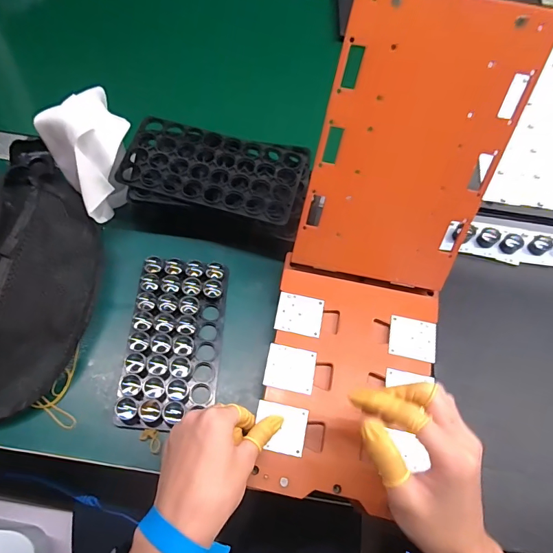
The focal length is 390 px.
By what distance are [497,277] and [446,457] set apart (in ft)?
1.045

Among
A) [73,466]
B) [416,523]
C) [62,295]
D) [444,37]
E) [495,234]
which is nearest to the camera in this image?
[416,523]

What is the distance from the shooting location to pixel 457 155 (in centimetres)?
39.2

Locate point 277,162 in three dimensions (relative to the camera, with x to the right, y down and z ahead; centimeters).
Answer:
(-0.3, -12.3, 47.2)

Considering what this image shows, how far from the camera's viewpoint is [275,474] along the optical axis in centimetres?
33.5

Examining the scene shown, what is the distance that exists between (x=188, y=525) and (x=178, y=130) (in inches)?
16.38

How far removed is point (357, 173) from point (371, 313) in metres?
0.141

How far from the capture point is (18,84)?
912mm

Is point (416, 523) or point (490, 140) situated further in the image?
point (490, 140)

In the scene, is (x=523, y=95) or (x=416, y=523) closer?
(x=416, y=523)

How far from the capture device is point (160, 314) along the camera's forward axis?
0.412m

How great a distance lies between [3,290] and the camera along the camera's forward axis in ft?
1.239

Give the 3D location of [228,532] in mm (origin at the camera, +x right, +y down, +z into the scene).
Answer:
(-67, 355, 493)

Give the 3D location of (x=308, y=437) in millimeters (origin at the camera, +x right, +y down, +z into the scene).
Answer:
(29, 155, 359)

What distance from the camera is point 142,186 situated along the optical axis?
0.437 m

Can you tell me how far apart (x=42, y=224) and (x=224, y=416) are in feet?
0.958

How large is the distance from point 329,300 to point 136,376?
0.217 meters

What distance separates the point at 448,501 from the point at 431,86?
327mm

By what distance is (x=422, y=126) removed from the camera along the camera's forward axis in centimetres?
38.4

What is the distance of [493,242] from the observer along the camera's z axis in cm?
51.8

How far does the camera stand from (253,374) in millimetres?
414

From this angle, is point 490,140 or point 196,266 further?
point 196,266

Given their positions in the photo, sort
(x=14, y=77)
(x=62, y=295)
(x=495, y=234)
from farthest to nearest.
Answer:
(x=14, y=77)
(x=495, y=234)
(x=62, y=295)
